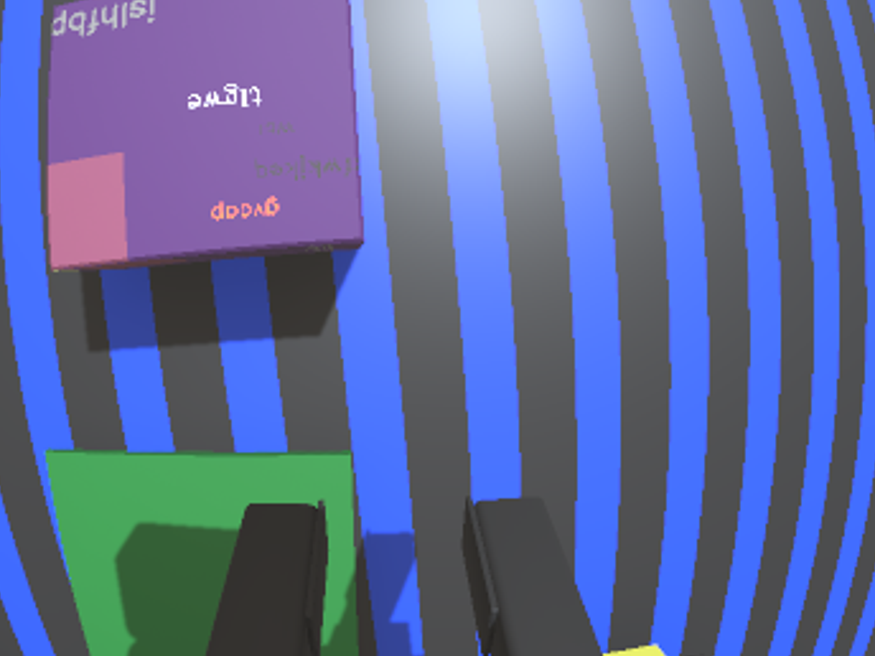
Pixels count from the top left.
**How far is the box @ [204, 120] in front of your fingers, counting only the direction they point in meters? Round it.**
approximately 0.03 m

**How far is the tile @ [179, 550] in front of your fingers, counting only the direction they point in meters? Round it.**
approximately 0.04 m

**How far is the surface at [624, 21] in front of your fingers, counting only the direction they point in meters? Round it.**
approximately 0.09 m

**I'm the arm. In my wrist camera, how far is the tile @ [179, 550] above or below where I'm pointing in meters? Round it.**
down 0.05 m

